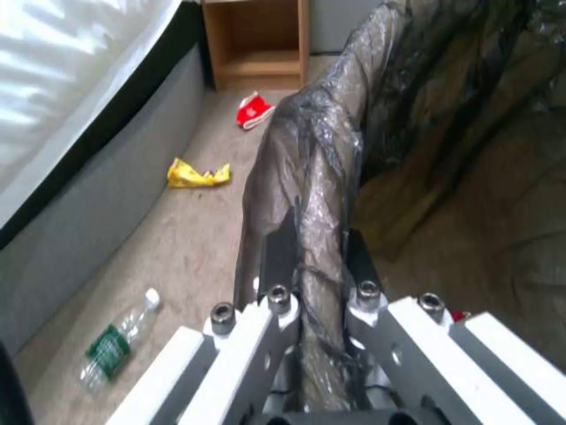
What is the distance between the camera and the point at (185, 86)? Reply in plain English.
The camera is 101.4 cm from the point at (185, 86).
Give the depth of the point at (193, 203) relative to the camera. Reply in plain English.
About 86.0 cm from the camera.
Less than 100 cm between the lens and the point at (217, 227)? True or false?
true
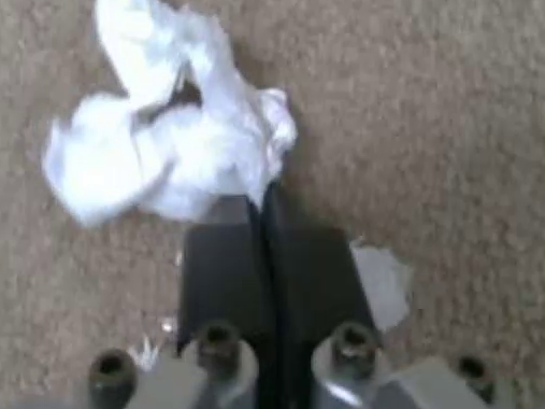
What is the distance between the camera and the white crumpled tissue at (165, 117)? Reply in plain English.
The camera is 13.2 cm from the white crumpled tissue at (165, 117).
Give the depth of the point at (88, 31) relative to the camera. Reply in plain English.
About 13.8 cm from the camera.
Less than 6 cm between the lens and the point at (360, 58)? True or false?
false
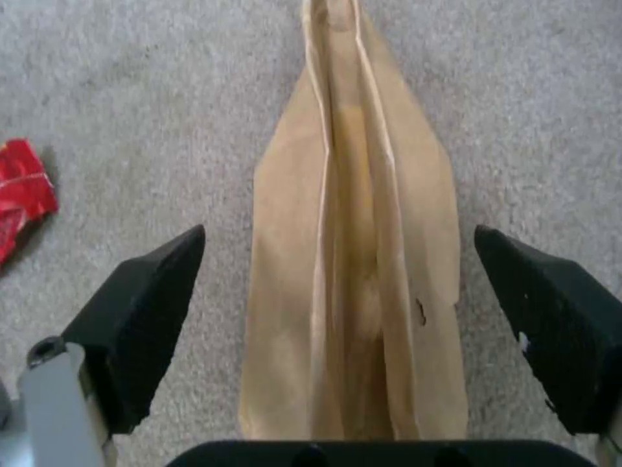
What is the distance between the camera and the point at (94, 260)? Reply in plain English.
The camera is 16.7 cm from the point at (94, 260).
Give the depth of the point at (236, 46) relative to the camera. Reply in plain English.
About 20.1 cm from the camera.
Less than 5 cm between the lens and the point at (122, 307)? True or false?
false
